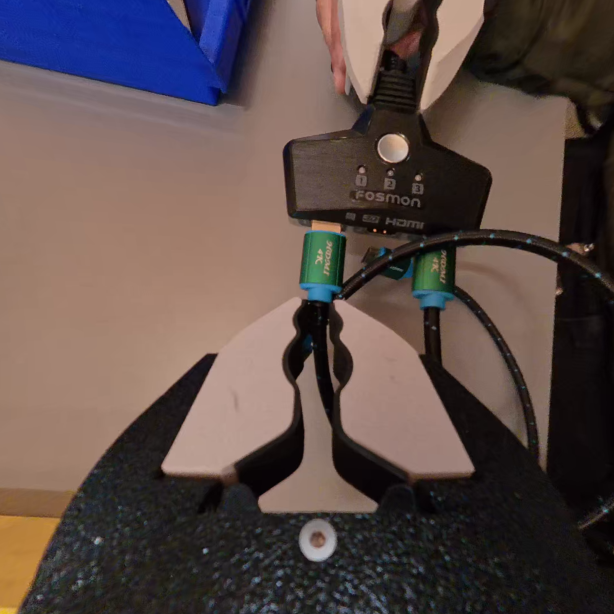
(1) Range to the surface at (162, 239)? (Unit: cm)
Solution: It's about 27.9 centimetres away.
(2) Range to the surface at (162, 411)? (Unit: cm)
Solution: It's about 7.5 centimetres away.
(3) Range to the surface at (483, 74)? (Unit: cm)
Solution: It's about 27.2 centimetres away.
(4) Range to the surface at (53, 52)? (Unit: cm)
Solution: It's about 27.1 centimetres away.
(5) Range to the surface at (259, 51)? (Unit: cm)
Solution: It's about 29.4 centimetres away.
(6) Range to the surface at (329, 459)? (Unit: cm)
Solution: It's about 24.7 centimetres away.
